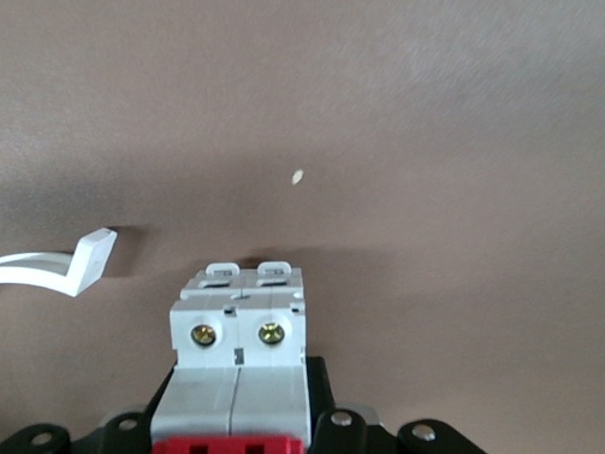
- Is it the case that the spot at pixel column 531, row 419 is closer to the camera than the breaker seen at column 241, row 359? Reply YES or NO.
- NO
